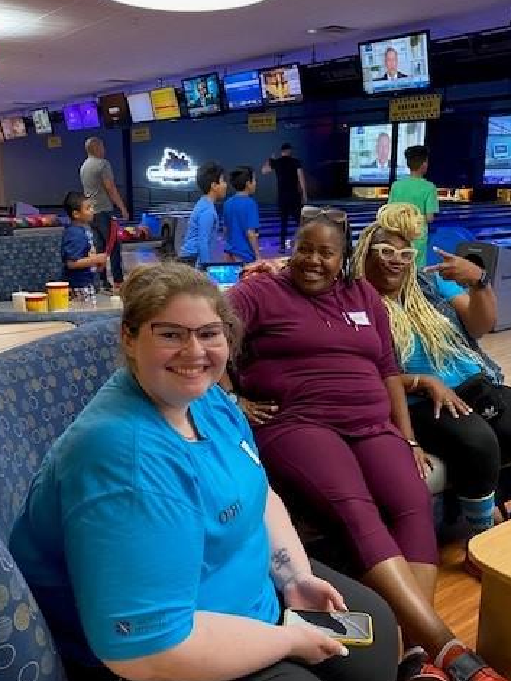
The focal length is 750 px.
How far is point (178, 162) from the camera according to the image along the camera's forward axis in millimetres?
15086

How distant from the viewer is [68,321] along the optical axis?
225 cm

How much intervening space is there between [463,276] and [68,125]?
1123 cm

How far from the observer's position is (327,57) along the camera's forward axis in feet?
29.3

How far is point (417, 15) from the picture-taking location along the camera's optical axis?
22.5 feet

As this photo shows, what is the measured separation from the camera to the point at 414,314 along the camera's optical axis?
2397mm

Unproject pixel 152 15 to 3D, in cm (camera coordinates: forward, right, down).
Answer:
(639, -86, -273)

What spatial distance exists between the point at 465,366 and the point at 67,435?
1718 mm

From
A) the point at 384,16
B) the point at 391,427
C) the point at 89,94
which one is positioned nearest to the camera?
the point at 391,427

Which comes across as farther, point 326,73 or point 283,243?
point 283,243

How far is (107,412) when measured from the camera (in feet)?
3.40

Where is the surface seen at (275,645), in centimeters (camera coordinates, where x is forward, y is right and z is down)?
(108, 3, 44)

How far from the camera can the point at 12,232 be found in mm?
6128

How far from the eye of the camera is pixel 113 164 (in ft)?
51.5

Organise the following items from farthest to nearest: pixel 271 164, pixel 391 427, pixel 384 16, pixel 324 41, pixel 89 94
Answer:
pixel 89 94 > pixel 271 164 > pixel 324 41 > pixel 384 16 > pixel 391 427

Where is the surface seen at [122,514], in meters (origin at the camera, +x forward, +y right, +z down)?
(0.93, -0.17, 0.22)

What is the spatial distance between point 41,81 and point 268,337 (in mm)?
9886

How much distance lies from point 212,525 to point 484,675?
83 cm

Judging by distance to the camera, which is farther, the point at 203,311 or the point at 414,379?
the point at 414,379

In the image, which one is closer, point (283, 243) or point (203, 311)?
point (203, 311)

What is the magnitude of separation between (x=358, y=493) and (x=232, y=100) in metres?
7.85

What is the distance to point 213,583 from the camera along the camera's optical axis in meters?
1.09

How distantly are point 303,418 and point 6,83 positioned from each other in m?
10.3
